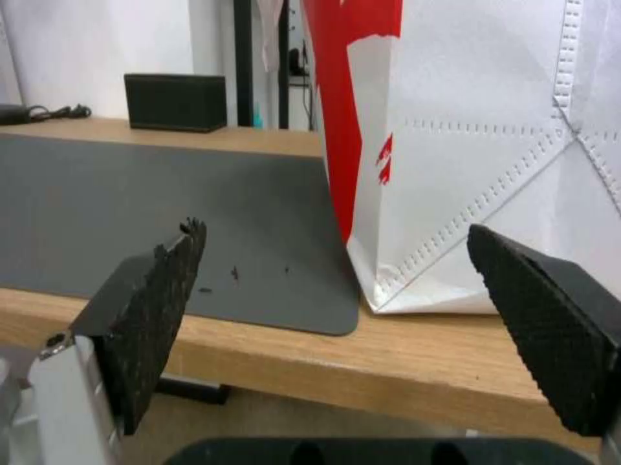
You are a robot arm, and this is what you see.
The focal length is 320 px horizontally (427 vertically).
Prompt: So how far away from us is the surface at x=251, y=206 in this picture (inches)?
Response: 18 in.

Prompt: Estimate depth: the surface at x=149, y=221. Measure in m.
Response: 0.41 m.

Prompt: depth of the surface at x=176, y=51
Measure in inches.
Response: 33 in.

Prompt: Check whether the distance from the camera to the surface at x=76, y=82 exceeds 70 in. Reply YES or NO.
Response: NO.

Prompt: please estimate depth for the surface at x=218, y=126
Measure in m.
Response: 0.90 m.

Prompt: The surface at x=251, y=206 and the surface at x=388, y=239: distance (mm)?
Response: 248 mm.

